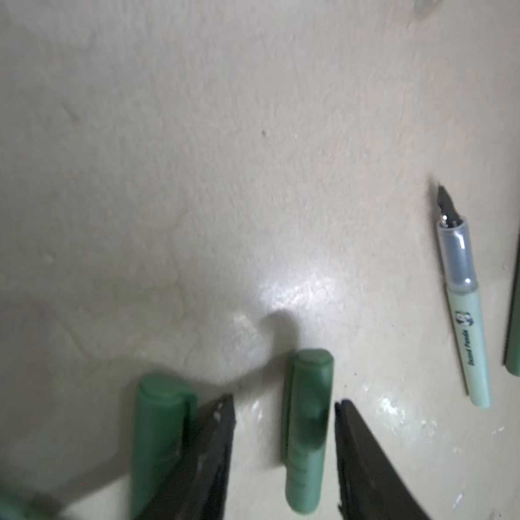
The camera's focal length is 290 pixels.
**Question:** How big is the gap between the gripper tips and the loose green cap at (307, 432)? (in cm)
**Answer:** 1.0

